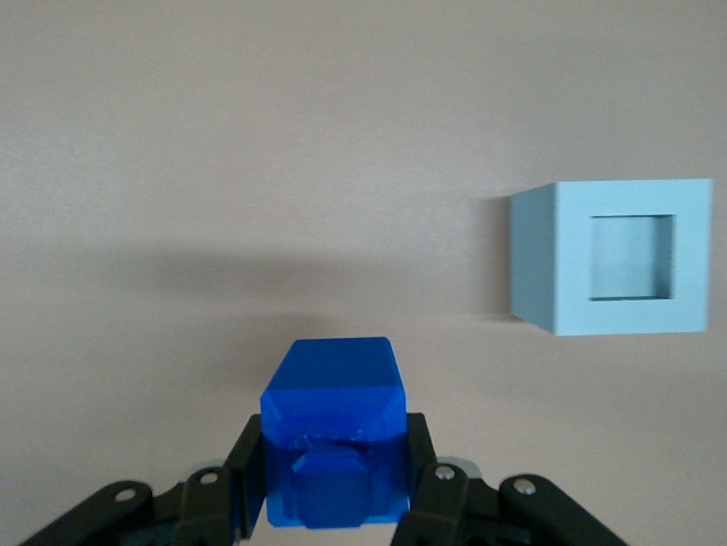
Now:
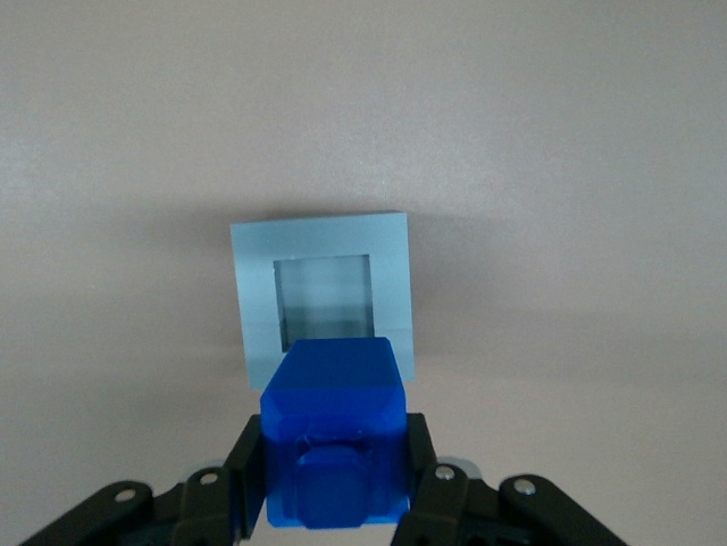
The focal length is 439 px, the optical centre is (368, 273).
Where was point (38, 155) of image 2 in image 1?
[310, 127]
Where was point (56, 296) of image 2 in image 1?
[308, 258]
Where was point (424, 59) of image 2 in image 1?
[658, 62]
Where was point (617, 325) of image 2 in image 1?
out of view
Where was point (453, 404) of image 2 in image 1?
[664, 376]
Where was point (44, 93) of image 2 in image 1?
[324, 73]
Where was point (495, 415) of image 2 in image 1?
[702, 389]
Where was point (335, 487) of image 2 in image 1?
moved
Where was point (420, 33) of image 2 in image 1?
[657, 39]
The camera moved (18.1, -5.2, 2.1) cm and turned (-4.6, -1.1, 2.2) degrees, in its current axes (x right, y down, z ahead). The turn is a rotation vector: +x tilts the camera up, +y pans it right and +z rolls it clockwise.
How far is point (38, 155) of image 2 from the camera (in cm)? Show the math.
Match in image 1: (310, 127)
Lens distortion: small
Corrected for the turn = (310, 127) rotated by (4.6, 1.1, -2.2) degrees = (311, 89)
Shift in x = 311 - 38 = 273 px
Pixels from centre = 311 - 368 = -57 px
Depth = (focal length × move right - pixels from centre × move ahead) / shift = (439 × 18.1 - (-57) × 2.1) / 273 = (7945.9 - (-119.7)) / 273 = 8065.6 / 273 = 29.5 cm
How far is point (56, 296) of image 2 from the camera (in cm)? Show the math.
Match in image 1: (308, 258)
Lens distortion: small
Corrected for the turn = (308, 258) rotated by (4.6, 1.1, -2.2) degrees = (315, 225)
Shift in x = 315 - 56 = 259 px
Pixels from centre = 315 - 368 = -53 px
Depth = (focal length × move right - pixels from centre × move ahead) / shift = (439 × 18.1 - (-53) × 2.1) / 259 = (7945.9 - (-111.3)) / 259 = 8057.2 / 259 = 31.1 cm
